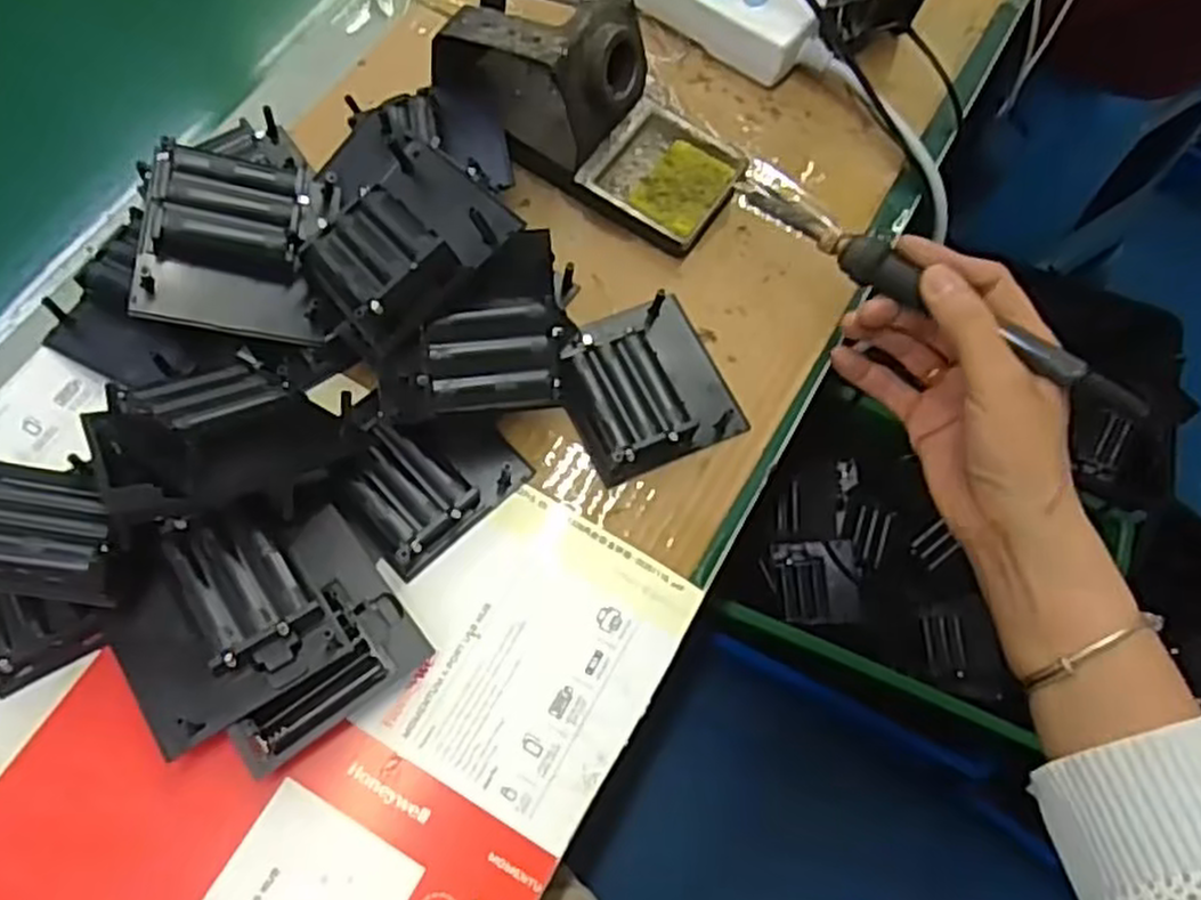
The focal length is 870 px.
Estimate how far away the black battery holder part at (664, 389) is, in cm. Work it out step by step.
Opposite edges: (607, 316), (678, 459)
Real size parallel to the image plane ~ 7.6 cm
Size in the image = sqrt((678 - 607)**2 + (459 - 316)**2) = 160 px
Distance = focal length * real size / size in the image = 870 * 7.6 / 160 = 41.3 cm
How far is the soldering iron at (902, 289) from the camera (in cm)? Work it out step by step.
Opposite edges: (741, 179), (1136, 421)
Real size parallel to the image plane ~ 21.5 cm
Size in the image = sqrt((1136 - 741)**2 + (421 - 179)**2) = 463 px
Distance = focal length * real size / size in the image = 870 * 21.5 / 463 = 40.4 cm
